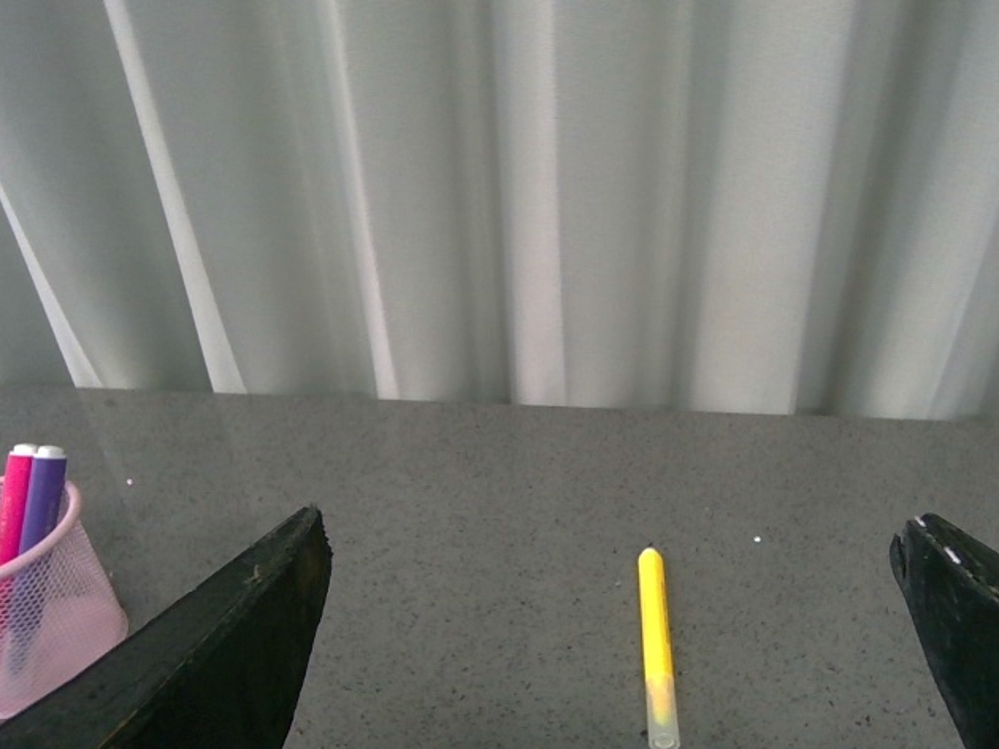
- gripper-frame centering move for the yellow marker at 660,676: right by 0.057 m; down by 0.234 m
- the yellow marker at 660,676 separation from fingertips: 0.267 m
